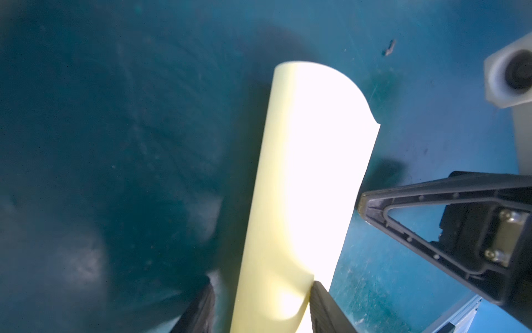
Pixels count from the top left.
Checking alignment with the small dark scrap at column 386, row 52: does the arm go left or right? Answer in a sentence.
To bring the tool in line with the small dark scrap at column 386, row 52, nudge it right.
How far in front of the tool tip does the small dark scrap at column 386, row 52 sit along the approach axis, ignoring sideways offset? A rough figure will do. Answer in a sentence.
Depth-wise, along the approach, the small dark scrap at column 386, row 52 lies in front of the fingers by 3in.
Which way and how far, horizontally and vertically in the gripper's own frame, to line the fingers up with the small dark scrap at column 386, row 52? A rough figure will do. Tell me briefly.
The gripper should go 3in right and 4in up.
